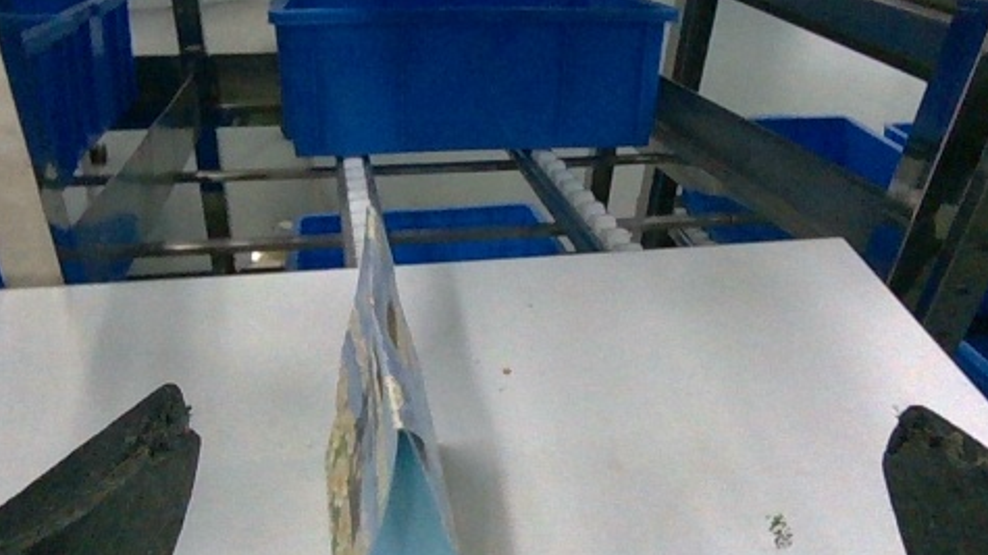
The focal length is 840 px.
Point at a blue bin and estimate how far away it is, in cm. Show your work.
Location: (400, 96)
Endpoints: (282, 71), (658, 66)
Apparent size = √((658 − 282)² + (71 − 66)²) = 376 px
Actual size ≈ 44.1 cm
Depth = focal length × actual size / apparent size = 840 × 44.1 / 376 = 98.5 cm
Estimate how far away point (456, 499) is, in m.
0.416
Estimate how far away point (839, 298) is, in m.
0.575
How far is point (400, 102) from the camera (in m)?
0.971
